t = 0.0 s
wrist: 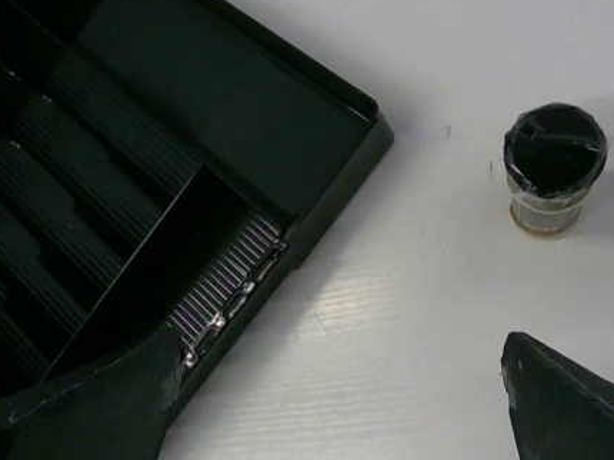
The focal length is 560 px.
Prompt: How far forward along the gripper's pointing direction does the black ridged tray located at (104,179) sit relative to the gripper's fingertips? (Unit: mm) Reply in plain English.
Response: 228 mm ahead.

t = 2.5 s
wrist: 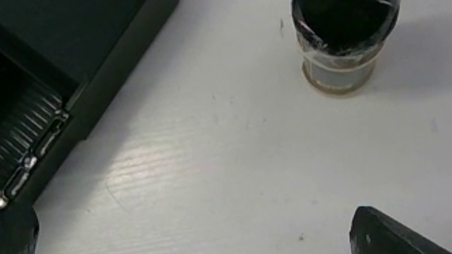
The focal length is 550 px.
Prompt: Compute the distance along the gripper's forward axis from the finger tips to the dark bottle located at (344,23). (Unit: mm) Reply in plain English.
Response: 94 mm or so.

